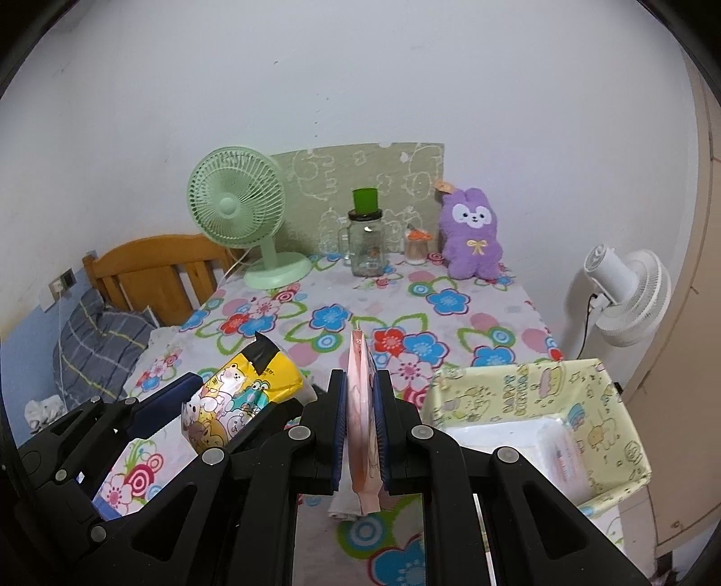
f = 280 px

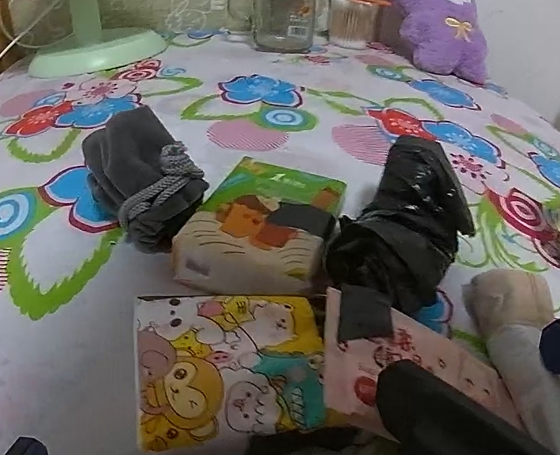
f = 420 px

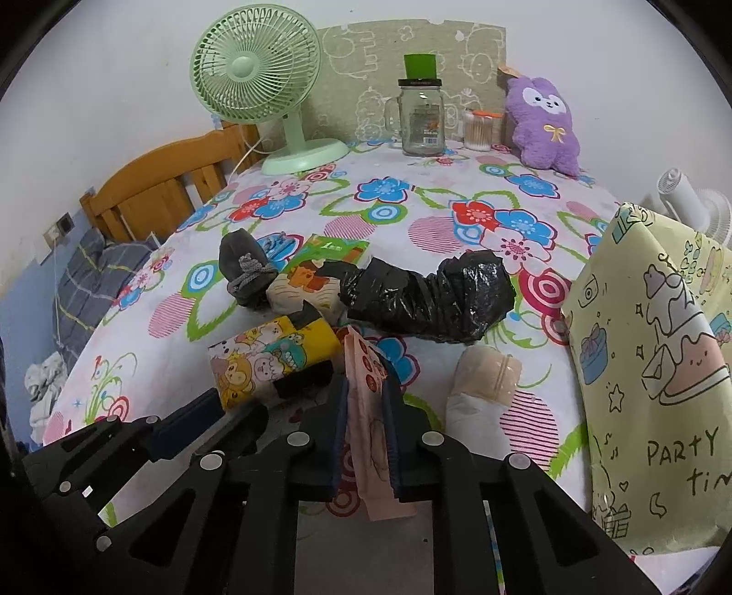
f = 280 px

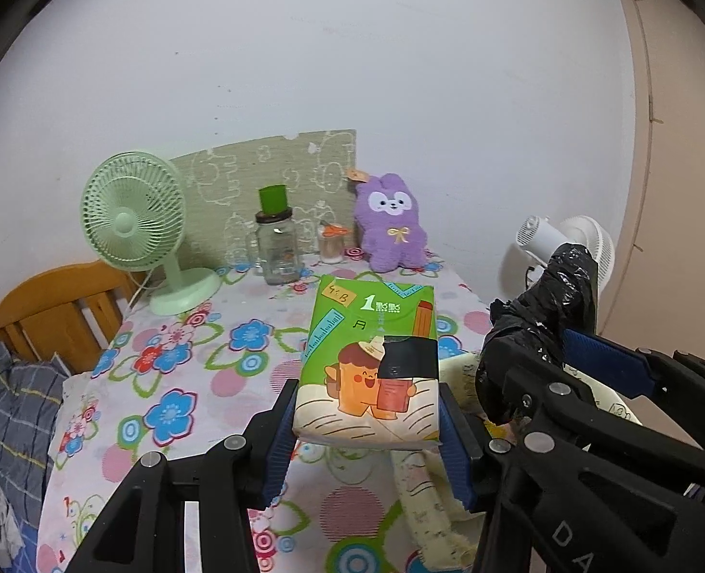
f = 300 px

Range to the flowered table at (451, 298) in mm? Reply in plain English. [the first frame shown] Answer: The flowered table at (451, 298) has a depth from the camera of 510 millimeters.
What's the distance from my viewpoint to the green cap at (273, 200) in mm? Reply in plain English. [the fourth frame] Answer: The green cap at (273, 200) appears at a camera distance of 509 millimeters.
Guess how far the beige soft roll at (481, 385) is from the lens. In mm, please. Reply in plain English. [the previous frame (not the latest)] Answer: From where the picture was taken, the beige soft roll at (481, 385) is about 125 millimeters away.
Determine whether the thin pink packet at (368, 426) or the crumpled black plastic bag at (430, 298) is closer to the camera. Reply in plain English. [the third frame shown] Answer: Comparing the thin pink packet at (368, 426) and the crumpled black plastic bag at (430, 298), the smaller distance from the camera belongs to the thin pink packet.
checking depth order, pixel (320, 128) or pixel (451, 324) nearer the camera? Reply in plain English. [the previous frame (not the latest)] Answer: In the depth comparison of pixel (320, 128) and pixel (451, 324), the closer one is pixel (451, 324).
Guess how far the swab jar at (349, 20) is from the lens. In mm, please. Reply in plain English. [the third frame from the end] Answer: The depth of the swab jar at (349, 20) is 529 millimeters.
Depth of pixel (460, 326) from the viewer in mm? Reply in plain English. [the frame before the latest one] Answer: The photo places pixel (460, 326) at a depth of 156 millimeters.
